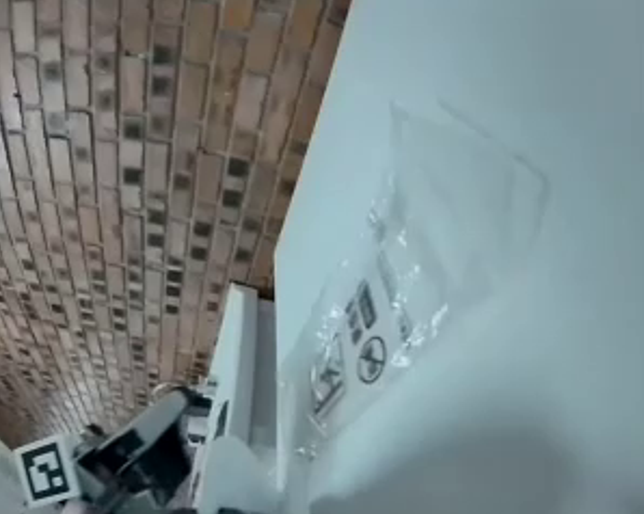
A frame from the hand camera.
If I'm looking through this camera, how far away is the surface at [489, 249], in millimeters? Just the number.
184
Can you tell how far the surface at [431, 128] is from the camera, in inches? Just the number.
10.6
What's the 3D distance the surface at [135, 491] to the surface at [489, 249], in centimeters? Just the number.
35.1
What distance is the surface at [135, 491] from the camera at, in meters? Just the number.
0.224
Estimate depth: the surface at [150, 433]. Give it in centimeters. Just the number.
24.8
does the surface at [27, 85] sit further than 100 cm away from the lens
No.
